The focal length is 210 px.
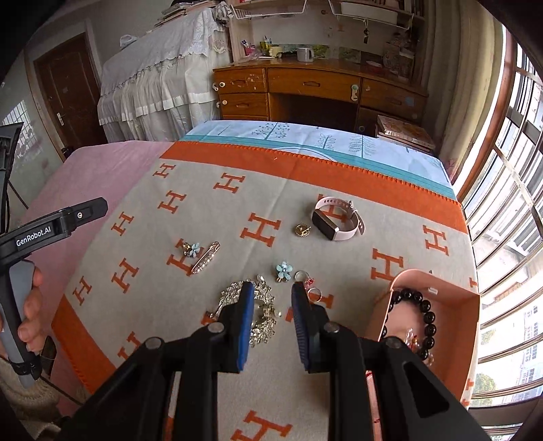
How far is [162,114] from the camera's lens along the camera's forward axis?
1158 mm

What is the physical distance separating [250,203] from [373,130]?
932mm

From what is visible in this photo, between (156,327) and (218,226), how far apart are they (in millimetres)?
163

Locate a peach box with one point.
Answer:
(455,295)

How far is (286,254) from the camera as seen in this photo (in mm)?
252

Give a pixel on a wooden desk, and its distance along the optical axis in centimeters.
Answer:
(312, 85), 84.3 centimeters

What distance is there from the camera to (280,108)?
3.612ft

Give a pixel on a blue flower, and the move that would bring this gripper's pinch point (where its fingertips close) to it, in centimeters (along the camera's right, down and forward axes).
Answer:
(283, 270), offset (1.2, 0.4, 9.7)

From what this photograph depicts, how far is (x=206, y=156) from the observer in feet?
1.307

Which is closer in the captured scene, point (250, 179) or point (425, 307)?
point (425, 307)

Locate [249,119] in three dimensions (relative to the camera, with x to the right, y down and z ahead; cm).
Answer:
(-14.2, -70.5, 113.9)

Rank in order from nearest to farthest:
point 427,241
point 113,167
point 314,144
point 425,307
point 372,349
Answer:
point 372,349
point 425,307
point 427,241
point 314,144
point 113,167

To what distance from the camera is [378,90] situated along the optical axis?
0.718 m

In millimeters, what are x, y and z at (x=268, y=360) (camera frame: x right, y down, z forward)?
(-3, 127, 181)

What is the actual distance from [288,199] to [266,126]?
271mm

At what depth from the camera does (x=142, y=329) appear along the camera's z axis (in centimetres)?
20.1

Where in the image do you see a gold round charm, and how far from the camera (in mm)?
(303, 230), 267 mm

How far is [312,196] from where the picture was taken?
0.307 m

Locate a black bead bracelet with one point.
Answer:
(412, 299)

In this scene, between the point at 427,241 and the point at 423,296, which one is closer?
the point at 423,296

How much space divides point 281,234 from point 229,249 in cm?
6.9

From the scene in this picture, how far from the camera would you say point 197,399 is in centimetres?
4.1

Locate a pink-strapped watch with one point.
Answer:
[336,219]
